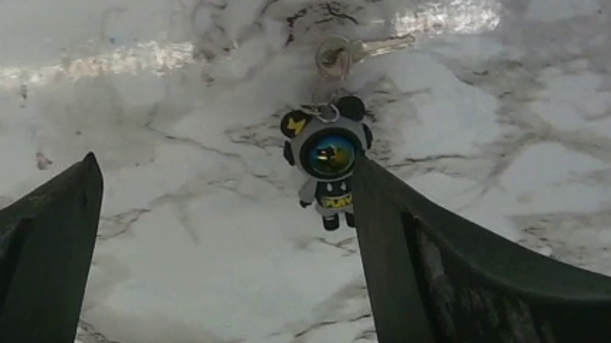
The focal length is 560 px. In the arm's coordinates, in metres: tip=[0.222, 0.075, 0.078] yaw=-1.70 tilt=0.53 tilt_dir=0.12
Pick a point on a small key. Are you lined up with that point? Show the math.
Small key: pixel (362, 50)
Where the gripper would land: (255, 92)
Error right in the image: about 0.038 m
Error up in the image: about 0.017 m
Image right, in the arm's axes = (cos(yaw), sin(yaw)) = (cos(-1.70), sin(-1.70)) = (-0.129, -0.992)
Image up, in the arm's axes = (-sin(yaw), cos(yaw)) = (0.992, -0.129)
Move = error right * image right + error up * image up = 0.038 * (-0.129, -0.992) + 0.017 * (0.992, -0.129) = (0.012, -0.040) m
Target = tip + move = (0.222, 0.075) + (0.012, -0.040) = (0.234, 0.035) m
Length of the move = sqrt(0.012^2 + (-0.040)^2) = 0.042 m
Lined up (within 0.02 m)? 0.042 >= 0.02, so no
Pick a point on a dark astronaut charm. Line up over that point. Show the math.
Dark astronaut charm: pixel (331, 152)
Where the gripper would land: (255, 92)
Error right in the image: about 0.029 m
Error up in the image: about -0.013 m
Image right, in the arm's axes = (cos(yaw), sin(yaw)) = (cos(-1.70), sin(-1.70)) = (-0.129, -0.992)
Image up, in the arm's axes = (-sin(yaw), cos(yaw)) = (0.992, -0.129)
Move = error right * image right + error up * image up = 0.029 * (-0.129, -0.992) + (-0.013) * (0.992, -0.129) = (-0.017, -0.027) m
Target = tip + move = (0.222, 0.075) + (-0.017, -0.027) = (0.205, 0.048) m
Length of the move = sqrt((-0.017)^2 + (-0.027)^2) = 0.032 m
Lined up already (within 0.02 m)? 0.032 >= 0.02, so no
